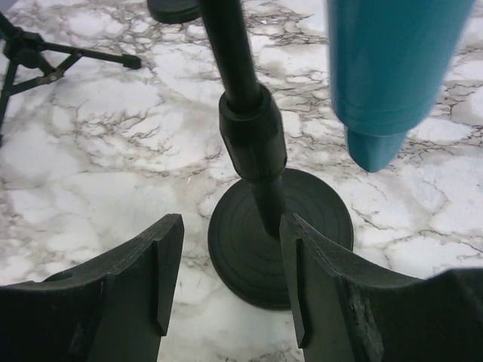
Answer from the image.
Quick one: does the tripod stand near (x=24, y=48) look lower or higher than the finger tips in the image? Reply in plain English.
In the image, the tripod stand near (x=24, y=48) appears higher than the finger tips.
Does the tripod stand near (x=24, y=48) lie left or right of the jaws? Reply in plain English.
left
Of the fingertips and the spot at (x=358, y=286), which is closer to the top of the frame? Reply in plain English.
The fingertips are nearer the top of the frame than the spot at (x=358, y=286).
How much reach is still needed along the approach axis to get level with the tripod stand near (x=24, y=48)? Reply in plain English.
23.5 cm from the fingertips.
